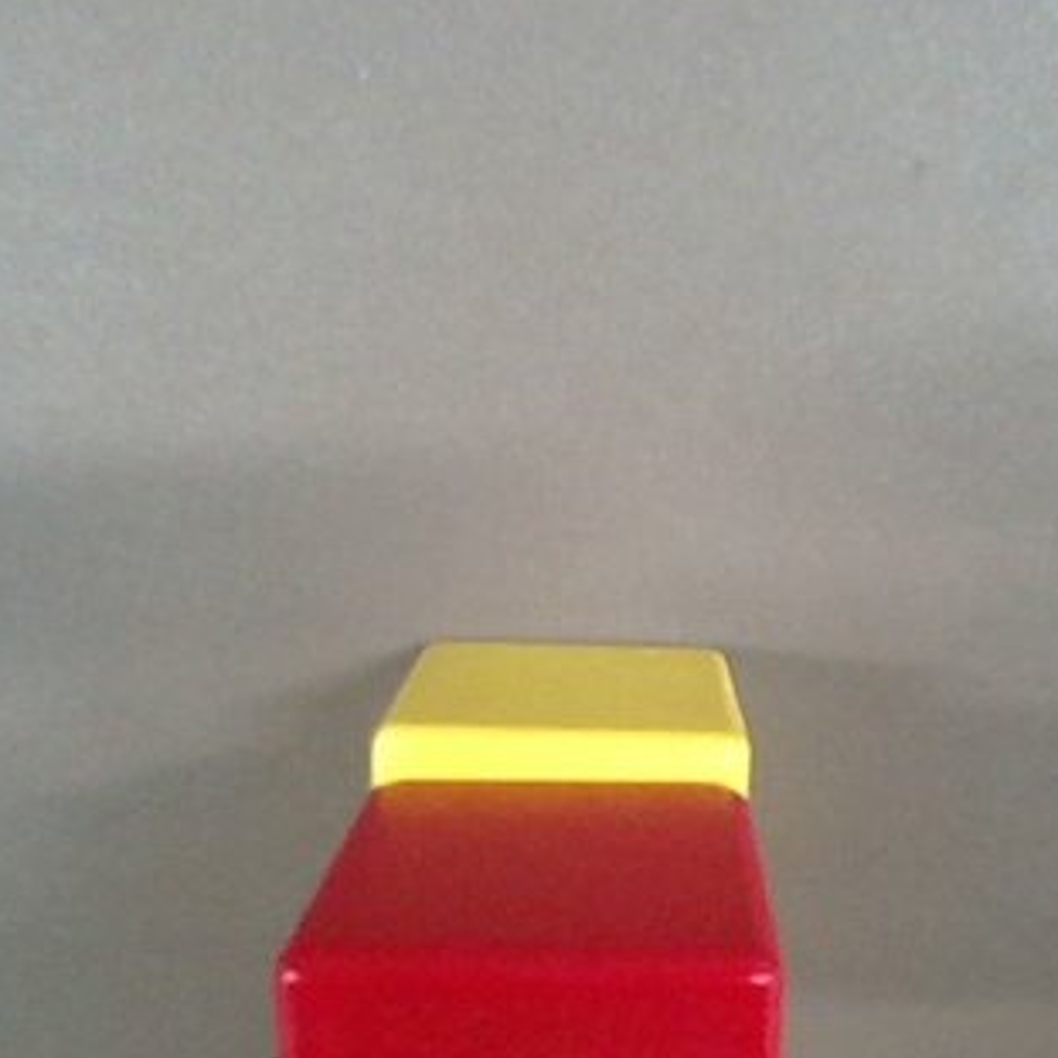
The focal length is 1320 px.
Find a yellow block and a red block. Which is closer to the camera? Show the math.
Yellow block: pixel (563, 712), depth ≈ 18.8 cm
Red block: pixel (525, 1022), depth ≈ 13.0 cm
Compare the depths: 13.0 < 18.8
Answer: red block
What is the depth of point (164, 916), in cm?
23.7
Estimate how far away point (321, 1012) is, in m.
0.131
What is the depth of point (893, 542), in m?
0.220
